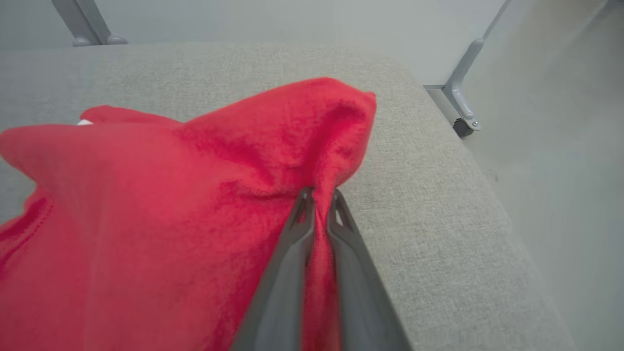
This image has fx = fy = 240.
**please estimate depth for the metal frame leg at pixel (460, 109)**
about 0.795 meters

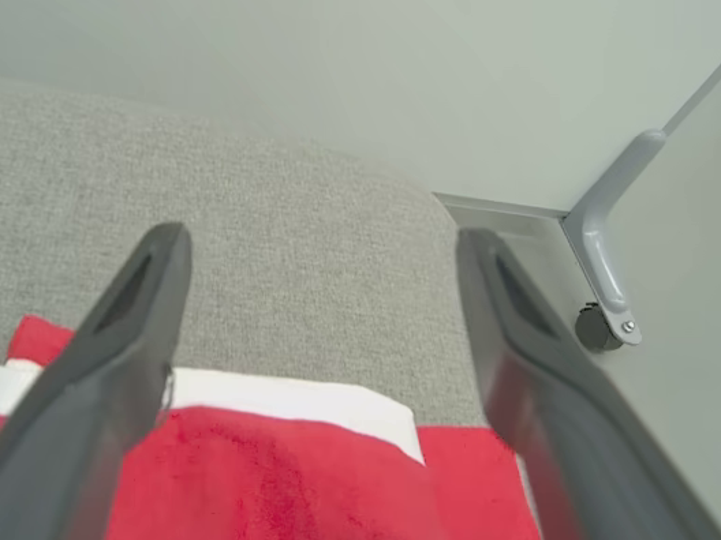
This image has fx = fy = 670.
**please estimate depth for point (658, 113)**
about 0.818 meters

